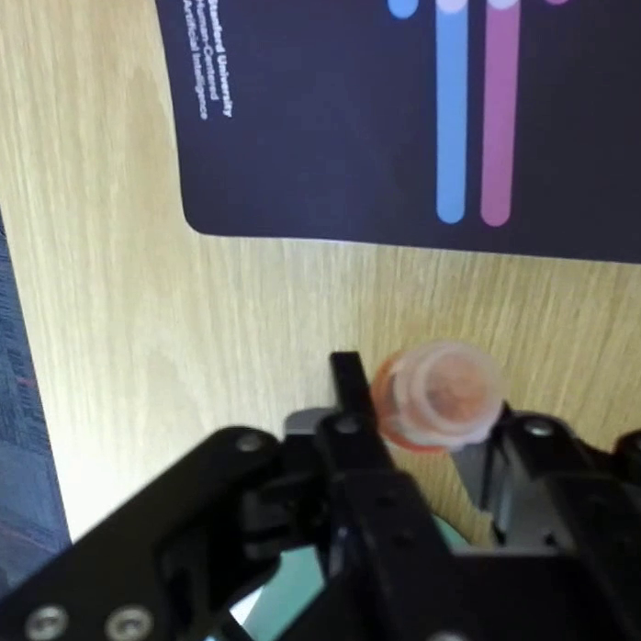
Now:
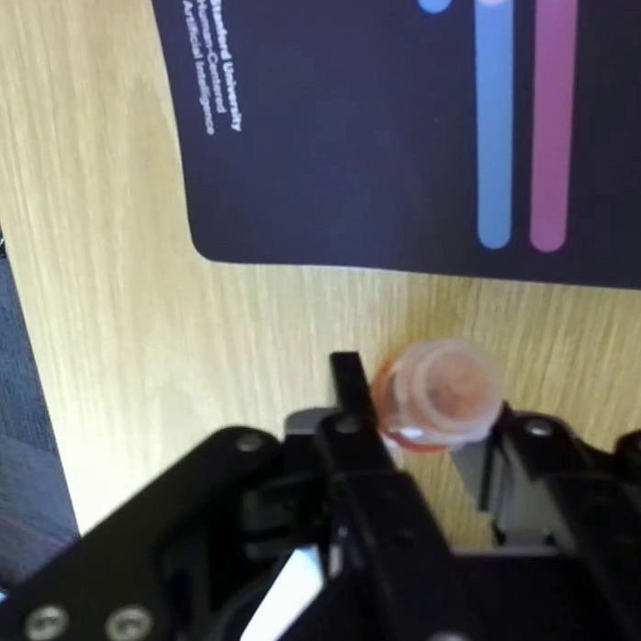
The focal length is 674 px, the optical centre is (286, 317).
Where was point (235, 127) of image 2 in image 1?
[226, 113]
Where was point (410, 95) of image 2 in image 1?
[381, 88]
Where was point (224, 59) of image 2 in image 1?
[218, 52]
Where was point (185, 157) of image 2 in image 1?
[179, 139]
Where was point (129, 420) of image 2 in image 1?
[117, 387]
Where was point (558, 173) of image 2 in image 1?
[505, 158]
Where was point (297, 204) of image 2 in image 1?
[279, 183]
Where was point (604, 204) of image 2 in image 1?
[543, 185]
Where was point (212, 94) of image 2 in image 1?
[207, 83]
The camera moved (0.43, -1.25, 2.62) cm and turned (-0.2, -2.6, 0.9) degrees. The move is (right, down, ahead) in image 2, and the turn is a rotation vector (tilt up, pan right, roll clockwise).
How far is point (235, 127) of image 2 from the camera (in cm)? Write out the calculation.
In image 1: (226, 113)
Lens distortion: small
Without the rotation = (226, 113) rotated by (0.2, 2.6, -0.9) degrees = (253, 112)
Shift in x = 253 - 235 = 18 px
Pixels from centre = 253 - 286 = -33 px
Depth = (focal length * move right - pixels from centre * move ahead) / shift = (674 * 0.43 - (-33) * 2.62) / 18 = (289.82 - (-86.46)) / 18 = 376.28 / 18 = 20.9 cm
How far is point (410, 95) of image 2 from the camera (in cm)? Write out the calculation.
In image 1: (381, 88)
Lens distortion: small
Without the rotation = (381, 88) rotated by (0.2, 2.6, -0.9) degrees = (409, 82)
Shift in y = 82 - 95 = -13 px
Pixels from centre = 82 - 317 = -235 px
Depth = (focal length * move down - pixels from centre * move ahead) / shift = (674 * (-1.25) - (-235) * 2.62) / (-13) = (-842.5 - (-615.7)) / (-13) = -226.8 / (-13) = 17.4 cm
